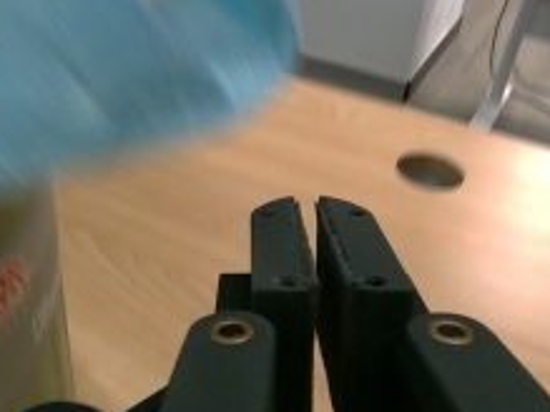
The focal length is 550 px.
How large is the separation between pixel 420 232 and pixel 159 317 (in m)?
0.171

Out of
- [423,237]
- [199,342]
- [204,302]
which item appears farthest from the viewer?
[423,237]

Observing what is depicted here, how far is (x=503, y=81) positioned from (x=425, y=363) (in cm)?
188.1

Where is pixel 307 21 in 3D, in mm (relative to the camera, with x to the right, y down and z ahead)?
(107, -614, 1827)

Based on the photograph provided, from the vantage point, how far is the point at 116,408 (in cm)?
23.8

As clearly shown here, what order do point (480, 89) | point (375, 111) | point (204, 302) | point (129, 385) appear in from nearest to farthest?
point (129, 385)
point (204, 302)
point (375, 111)
point (480, 89)

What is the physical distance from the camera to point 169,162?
0.391m

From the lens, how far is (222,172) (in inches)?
15.17

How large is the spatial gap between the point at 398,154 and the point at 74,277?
0.250m

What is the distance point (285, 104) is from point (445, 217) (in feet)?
0.584

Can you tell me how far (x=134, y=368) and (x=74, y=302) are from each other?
0.179ft

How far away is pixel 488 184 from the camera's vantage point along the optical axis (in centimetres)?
39.4

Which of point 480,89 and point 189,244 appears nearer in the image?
point 189,244

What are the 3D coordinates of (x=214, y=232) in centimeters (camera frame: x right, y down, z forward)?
(-3.7, 1.6, 33.4)

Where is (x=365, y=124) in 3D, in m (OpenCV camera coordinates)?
(0.074, -0.067, 0.453)

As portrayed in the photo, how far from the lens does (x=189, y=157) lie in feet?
1.306

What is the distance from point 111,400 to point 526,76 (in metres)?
2.158

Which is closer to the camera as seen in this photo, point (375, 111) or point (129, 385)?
point (129, 385)

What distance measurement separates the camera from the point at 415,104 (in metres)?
1.812

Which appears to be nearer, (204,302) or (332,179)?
(204,302)

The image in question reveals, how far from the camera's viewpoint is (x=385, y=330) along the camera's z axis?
7.8 centimetres

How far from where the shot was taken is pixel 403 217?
35.8 cm

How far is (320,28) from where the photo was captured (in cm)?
182.7
